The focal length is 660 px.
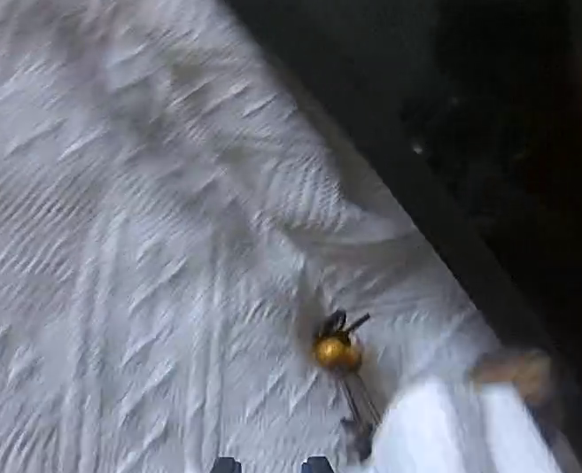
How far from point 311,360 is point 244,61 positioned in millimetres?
133

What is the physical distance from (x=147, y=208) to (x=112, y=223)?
0.015 meters

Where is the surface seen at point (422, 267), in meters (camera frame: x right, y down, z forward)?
(0.061, 0.014, 0.303)

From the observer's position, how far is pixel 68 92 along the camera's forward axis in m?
0.214

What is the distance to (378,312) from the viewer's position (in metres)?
0.284

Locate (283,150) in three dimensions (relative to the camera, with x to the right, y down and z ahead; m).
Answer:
(-0.003, -0.038, 0.288)

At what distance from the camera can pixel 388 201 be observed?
30.4cm

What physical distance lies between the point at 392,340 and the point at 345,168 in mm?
81

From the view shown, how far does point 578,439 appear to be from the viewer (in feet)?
0.915

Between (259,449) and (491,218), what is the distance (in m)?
0.136

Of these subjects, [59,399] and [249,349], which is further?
[249,349]

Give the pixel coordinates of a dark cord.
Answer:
[338,352]

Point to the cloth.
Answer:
(447, 438)

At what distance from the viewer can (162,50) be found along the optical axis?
0.261 m

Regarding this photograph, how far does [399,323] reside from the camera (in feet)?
0.935

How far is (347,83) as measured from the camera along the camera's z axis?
0.875 feet

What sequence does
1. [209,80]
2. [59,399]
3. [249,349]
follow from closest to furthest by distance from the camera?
1. [59,399]
2. [249,349]
3. [209,80]

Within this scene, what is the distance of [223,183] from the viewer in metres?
0.260

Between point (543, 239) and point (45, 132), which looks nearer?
point (45, 132)
